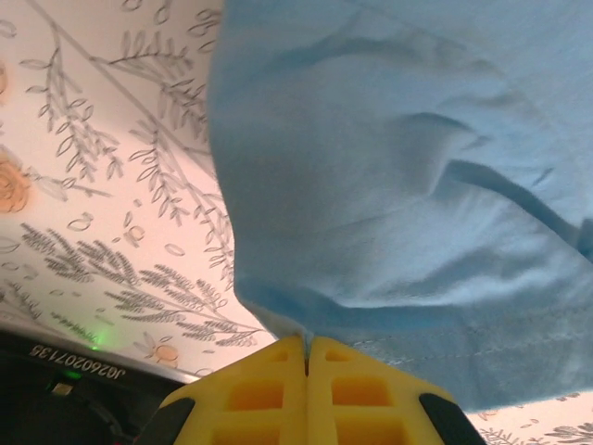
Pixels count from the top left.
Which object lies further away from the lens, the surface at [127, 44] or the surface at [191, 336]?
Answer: surface at [191, 336]
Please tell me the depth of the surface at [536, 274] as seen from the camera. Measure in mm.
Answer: 141
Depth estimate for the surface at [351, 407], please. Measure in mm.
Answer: 60
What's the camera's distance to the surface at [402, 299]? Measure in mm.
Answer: 135
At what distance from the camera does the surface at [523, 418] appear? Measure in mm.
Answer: 191
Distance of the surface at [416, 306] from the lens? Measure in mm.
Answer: 136
